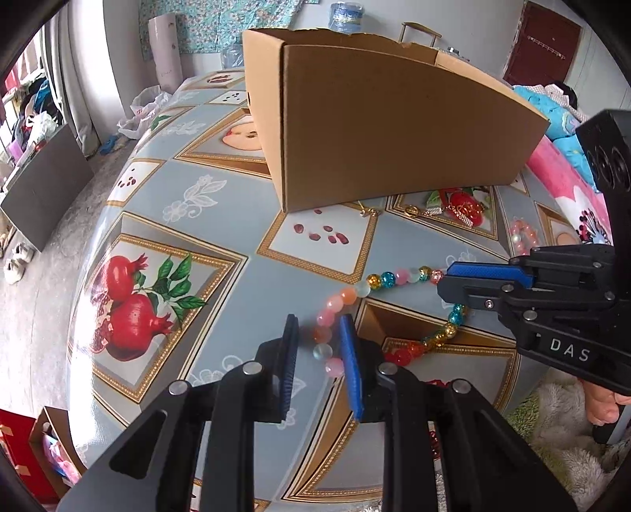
the spot at (392, 223) depth estimate (millimeters): 177
estimated depth of the spot at (389, 308) (millimeters): 141
farther item, the spot at (408, 75) vs the spot at (206, 174): spot at (206, 174)
point-to-point distance the spot at (152, 151)–the spot at (249, 296) (millimeters): 224
the spot at (249, 296) z distance from camera (millimeters): 139
the spot at (152, 151) depth (millimeters): 211
the spot at (285, 258)–the spot at (389, 308) distance (millimeters): 72
the spot at (392, 223) to the spot at (206, 174) dist (millimeters): 164
